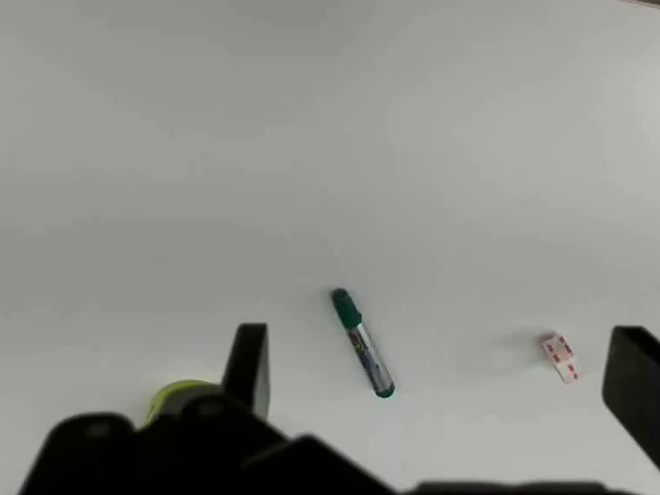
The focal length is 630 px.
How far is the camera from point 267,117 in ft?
1.58

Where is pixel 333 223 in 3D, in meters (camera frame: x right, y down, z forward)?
(0.002, -0.019, 0.526)

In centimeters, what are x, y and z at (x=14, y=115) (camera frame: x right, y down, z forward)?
(-23.3, -9.7, 46.7)

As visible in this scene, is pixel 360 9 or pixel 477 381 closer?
pixel 360 9

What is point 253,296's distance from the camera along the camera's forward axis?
0.55 meters

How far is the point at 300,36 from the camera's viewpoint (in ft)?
1.51

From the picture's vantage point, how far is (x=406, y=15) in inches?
18.11

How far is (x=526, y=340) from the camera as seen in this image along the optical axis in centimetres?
59.3

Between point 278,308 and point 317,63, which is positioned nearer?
point 317,63

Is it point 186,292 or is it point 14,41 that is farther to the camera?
point 186,292

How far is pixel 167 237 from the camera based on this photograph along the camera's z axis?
518 millimetres

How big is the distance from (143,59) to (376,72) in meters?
0.17

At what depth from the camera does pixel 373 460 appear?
64.0 centimetres

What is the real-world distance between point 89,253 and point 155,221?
6.3cm

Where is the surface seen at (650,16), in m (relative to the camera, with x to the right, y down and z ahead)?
(0.236, -0.170, 0.475)

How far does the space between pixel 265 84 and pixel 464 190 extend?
182mm

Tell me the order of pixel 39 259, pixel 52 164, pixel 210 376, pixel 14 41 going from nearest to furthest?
pixel 14 41, pixel 52 164, pixel 39 259, pixel 210 376

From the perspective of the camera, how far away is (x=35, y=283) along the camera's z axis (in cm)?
52.5

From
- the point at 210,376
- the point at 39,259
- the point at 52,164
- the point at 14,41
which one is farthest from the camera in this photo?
the point at 210,376

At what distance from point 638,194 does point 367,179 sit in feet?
0.76

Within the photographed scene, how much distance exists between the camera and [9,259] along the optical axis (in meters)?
0.51

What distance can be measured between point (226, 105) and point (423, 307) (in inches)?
9.67

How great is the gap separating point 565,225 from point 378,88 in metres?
0.20
